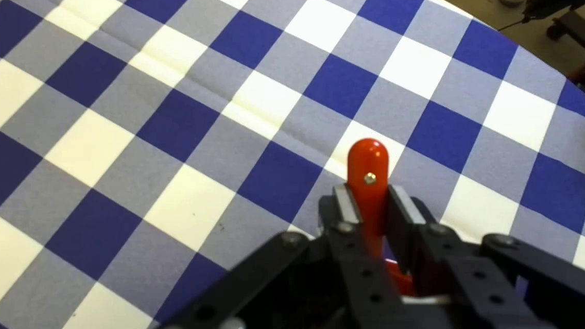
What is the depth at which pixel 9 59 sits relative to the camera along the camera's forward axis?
0.939ft

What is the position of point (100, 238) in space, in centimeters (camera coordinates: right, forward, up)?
(-11.9, 23.5, -4.6)

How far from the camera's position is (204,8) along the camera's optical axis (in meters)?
0.307

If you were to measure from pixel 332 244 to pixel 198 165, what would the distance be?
15.6 centimetres

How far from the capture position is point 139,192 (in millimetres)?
247

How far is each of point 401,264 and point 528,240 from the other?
0.490 ft

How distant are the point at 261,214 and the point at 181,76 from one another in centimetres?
12.3

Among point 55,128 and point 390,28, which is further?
point 390,28

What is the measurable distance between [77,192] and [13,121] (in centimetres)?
7.5

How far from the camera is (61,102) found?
0.273 meters

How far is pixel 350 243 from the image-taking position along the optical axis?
120mm

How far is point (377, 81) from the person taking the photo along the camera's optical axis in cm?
28.2

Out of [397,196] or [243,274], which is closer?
[243,274]

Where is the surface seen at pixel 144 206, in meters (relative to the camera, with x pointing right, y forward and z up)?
(-0.095, 0.244, -0.027)

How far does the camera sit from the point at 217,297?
0.311 ft

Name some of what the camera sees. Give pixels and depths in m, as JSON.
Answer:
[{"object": "spoon", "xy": [368, 162], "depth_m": 0.158}]

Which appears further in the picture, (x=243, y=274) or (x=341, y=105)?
(x=341, y=105)

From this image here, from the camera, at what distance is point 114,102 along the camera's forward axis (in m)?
0.273
